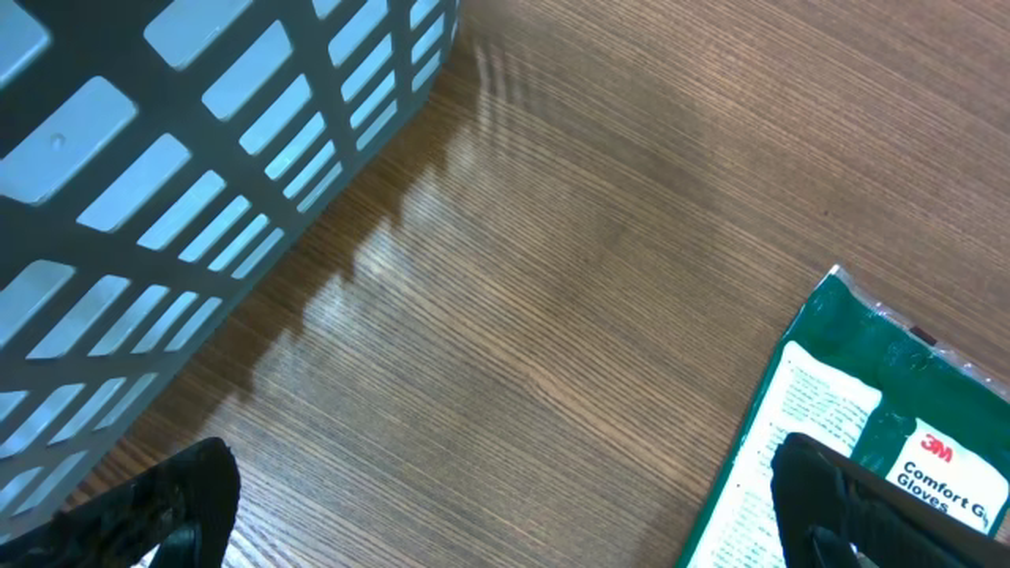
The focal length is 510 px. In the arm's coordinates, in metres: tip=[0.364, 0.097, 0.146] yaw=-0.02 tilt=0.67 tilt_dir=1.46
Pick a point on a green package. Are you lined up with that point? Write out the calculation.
Green package: at (868, 387)
Going straight down, the gripper lands at: (481, 421)
Gap right in the image ≈ 0.195 m
Gap up in the image ≈ 0.019 m
Image right, in the arm's axes = (cos(yaw), sin(yaw)) = (cos(-0.02), sin(-0.02)) = (1.000, -0.020)
Image up, in the arm's axes = (-sin(yaw), cos(yaw)) = (0.020, 1.000)
Move = gap right * image right + gap up * image up = 0.195 * (1.000, -0.020) + 0.019 * (0.020, 1.000) = (0.195, 0.015) m
New position = tip + move = (0.364, 0.097) + (0.195, 0.015) = (0.559, 0.112) m
Length of the move = sqrt(0.195^2 + 0.015^2) = 0.196 m
Lined up (within 0.02 m)? 0.196 >= 0.02, so no
